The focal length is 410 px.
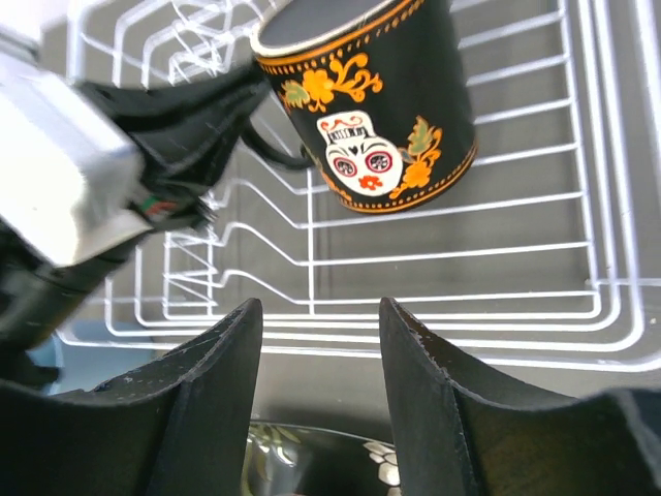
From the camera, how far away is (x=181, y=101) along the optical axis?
0.699 ft

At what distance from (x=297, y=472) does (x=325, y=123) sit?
0.275 metres

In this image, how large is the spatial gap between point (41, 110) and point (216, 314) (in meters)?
0.300

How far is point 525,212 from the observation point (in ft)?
0.899

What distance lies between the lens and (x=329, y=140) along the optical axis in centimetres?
21.8

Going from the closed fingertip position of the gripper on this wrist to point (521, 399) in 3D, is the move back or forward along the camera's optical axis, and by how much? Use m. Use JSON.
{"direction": "back", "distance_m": 0.085}

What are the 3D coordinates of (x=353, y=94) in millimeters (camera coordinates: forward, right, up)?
(194, 11, 75)

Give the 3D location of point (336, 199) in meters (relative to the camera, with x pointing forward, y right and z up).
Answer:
(0.346, 0.005, 0.044)

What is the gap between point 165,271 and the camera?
437 millimetres

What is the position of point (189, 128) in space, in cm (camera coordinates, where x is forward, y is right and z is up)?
(20.9, -7.3, 6.4)

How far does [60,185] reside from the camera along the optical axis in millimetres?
121

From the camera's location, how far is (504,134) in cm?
28.4

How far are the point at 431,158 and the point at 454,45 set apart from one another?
0.191ft

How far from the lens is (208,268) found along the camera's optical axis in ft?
1.340

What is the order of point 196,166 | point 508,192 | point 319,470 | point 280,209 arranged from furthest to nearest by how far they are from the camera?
1. point 280,209
2. point 319,470
3. point 508,192
4. point 196,166

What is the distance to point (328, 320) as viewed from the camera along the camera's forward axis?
34.0 centimetres

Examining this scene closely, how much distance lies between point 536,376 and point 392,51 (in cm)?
22.0

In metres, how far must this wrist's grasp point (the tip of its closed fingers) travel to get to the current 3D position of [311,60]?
0.115

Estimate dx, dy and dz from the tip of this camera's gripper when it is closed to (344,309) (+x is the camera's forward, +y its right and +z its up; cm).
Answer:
(18.5, 1.5, -2.8)

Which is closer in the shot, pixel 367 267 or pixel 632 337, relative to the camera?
pixel 632 337

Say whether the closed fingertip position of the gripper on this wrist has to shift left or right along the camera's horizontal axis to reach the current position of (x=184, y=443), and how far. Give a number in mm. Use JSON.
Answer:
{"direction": "left", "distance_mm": 21}

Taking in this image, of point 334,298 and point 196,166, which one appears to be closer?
point 196,166

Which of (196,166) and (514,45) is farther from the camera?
(514,45)

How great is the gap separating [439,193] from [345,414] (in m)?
0.194

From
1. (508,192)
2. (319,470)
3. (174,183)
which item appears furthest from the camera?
(319,470)

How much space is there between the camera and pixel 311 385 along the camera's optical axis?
0.342m

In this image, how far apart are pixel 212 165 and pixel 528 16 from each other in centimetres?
24.4
